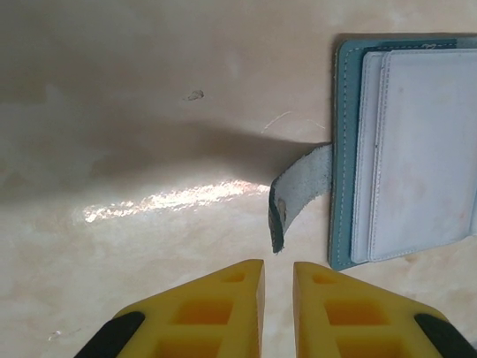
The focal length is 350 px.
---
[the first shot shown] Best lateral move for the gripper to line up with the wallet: right.
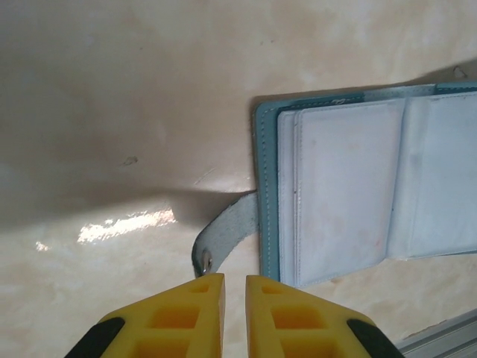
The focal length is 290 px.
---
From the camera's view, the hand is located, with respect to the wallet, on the left.
